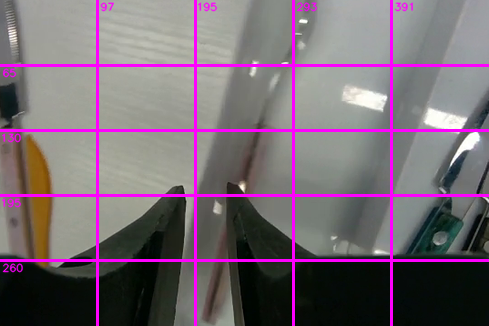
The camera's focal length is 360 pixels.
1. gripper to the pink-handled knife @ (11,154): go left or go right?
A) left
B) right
A
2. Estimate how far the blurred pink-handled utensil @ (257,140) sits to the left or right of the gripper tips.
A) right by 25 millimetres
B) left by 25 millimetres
A
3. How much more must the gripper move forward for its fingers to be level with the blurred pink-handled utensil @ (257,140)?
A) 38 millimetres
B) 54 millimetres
A
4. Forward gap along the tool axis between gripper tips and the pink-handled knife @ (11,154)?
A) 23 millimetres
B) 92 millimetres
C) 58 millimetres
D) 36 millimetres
C
